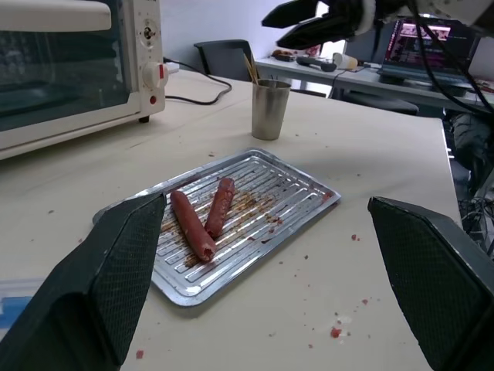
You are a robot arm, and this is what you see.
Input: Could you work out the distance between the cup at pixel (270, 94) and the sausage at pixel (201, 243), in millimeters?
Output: about 307 millimeters
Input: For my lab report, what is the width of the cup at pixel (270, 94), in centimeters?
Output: about 5.3 centimeters
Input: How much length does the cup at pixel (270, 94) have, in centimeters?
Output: about 10.2 centimeters
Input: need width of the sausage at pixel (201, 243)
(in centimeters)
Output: about 1.6 centimeters
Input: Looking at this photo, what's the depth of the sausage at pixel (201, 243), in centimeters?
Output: about 24.6 centimeters
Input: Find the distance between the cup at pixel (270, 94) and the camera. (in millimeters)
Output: about 472 millimeters
